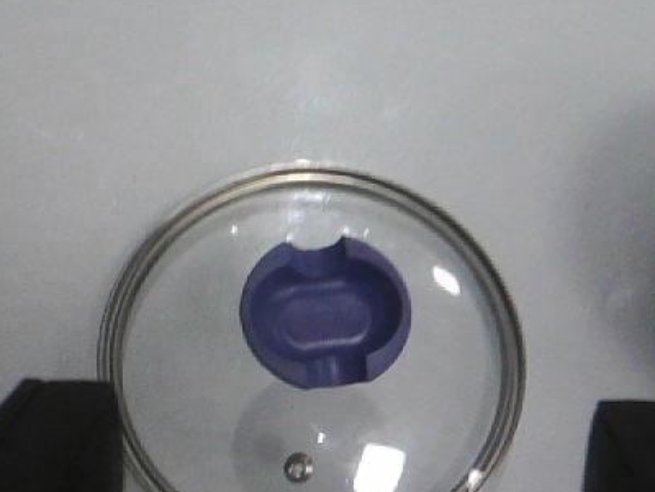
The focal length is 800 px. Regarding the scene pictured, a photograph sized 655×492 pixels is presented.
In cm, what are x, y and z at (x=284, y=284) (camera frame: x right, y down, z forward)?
(-1.6, 1.4, 29.0)

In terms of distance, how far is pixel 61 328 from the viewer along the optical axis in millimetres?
332

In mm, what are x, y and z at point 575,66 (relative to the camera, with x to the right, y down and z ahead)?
(126, -91, 405)

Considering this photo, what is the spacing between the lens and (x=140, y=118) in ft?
1.232

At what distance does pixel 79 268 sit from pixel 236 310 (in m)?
0.068

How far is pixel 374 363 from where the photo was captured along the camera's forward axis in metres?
0.276

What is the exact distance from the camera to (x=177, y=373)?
32.7 cm

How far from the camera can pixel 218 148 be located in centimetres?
37.1

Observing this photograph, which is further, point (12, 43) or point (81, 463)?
point (12, 43)

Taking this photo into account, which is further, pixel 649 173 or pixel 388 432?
pixel 649 173

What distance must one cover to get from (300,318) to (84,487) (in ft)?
0.642

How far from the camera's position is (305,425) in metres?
0.322

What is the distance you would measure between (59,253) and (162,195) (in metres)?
0.049

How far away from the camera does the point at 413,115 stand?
0.387 metres

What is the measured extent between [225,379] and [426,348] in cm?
8.5

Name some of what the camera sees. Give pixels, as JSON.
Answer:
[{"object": "clear glass lid", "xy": [313, 387]}]

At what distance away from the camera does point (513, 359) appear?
1.091ft

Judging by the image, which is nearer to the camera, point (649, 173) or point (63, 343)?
point (63, 343)
